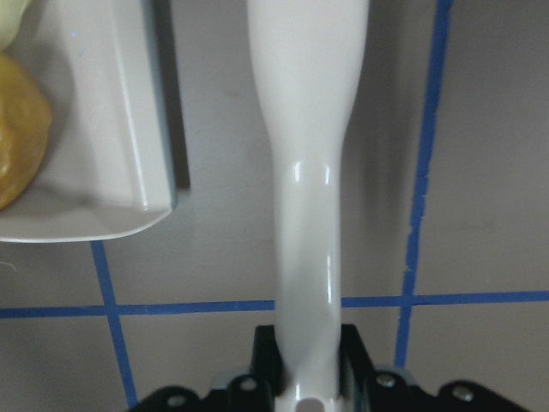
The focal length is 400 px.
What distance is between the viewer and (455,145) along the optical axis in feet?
0.880

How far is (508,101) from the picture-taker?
0.843 ft

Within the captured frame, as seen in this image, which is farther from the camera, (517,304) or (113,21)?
(517,304)

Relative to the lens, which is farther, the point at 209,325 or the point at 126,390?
the point at 126,390

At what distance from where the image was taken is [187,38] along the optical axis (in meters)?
0.243

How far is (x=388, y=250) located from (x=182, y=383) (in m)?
0.214

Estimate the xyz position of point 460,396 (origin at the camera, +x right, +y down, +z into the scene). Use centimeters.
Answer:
(4.8, 5.1, 10.4)

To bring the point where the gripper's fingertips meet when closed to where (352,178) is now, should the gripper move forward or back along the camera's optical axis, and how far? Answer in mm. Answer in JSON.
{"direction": "forward", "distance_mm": 117}

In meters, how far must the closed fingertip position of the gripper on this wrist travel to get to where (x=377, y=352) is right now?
0.201

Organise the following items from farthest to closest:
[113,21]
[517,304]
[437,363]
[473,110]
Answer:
[437,363], [517,304], [473,110], [113,21]

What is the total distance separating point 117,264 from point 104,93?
129 mm

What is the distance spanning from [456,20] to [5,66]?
0.268 metres

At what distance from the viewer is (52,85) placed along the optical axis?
0.826 ft

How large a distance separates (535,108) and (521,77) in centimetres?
2.4

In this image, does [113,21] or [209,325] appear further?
[209,325]

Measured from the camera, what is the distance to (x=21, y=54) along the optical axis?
245mm

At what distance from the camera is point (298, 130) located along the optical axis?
0.129m

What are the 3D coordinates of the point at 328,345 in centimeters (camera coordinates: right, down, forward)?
(1.7, 4.9, 13.6)

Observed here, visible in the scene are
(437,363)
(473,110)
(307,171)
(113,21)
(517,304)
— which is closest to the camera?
(307,171)

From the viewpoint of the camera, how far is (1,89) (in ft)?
0.724

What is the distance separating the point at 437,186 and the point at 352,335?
0.552 feet

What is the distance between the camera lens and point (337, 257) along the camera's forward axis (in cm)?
13.8

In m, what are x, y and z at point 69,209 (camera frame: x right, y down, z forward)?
(-0.146, 0.004, 0.276)

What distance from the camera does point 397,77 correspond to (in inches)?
9.89

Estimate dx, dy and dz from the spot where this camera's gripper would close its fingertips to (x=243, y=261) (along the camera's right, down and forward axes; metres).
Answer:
(-0.039, -0.016, 0.143)

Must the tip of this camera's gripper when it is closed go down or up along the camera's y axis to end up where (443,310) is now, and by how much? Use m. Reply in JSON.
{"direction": "down", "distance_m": 0.026}

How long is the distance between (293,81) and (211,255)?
0.653 feet
